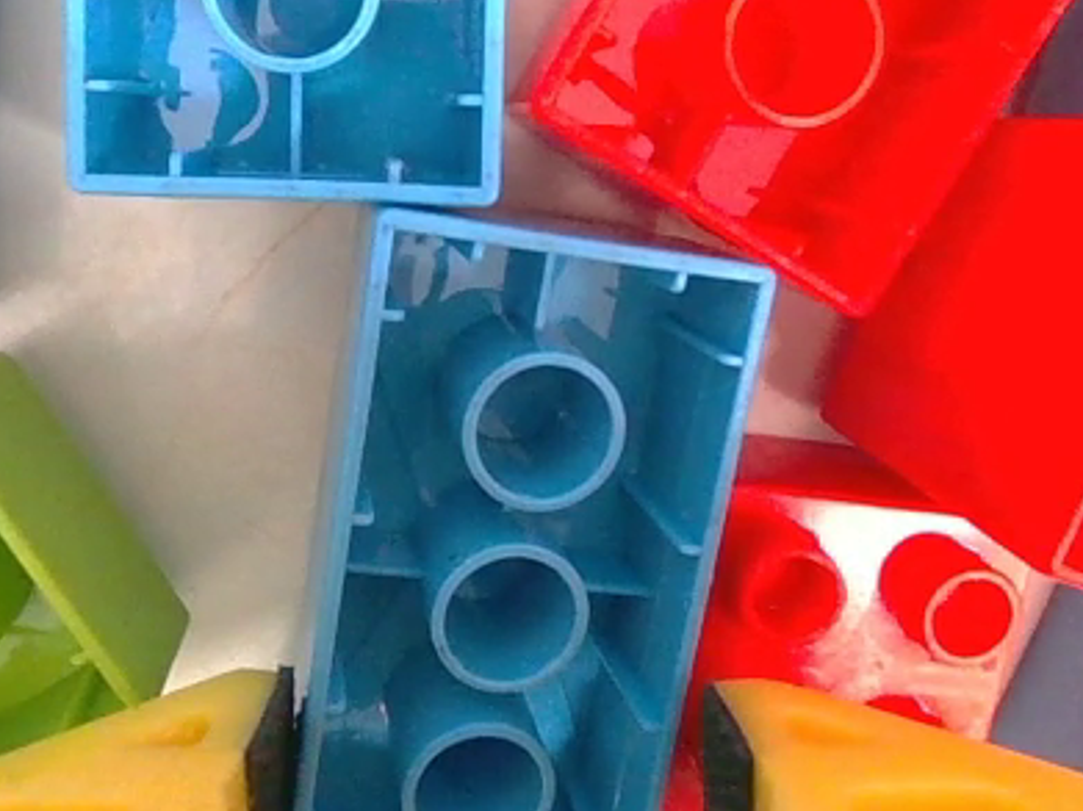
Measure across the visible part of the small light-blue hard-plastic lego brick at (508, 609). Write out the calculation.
True size ≈ 3.0 cm
Endpoints: (323, 577), (694, 643)
Size in the image = sqrt((694 - 323)^2 + (643 - 577)^2) = 377 px
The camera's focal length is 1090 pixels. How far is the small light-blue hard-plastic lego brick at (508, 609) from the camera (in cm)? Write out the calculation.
Depth = focal length * true size / size in the image = 1090 * 3.0 / 377 = 8.7 cm
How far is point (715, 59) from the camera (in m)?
0.094
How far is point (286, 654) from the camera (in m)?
0.110
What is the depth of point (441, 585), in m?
0.085
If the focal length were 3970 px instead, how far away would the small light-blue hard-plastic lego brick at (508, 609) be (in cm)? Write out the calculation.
Depth = focal length * true size / size in the image = 3970 * 3.0 / 377 = 31.6 cm
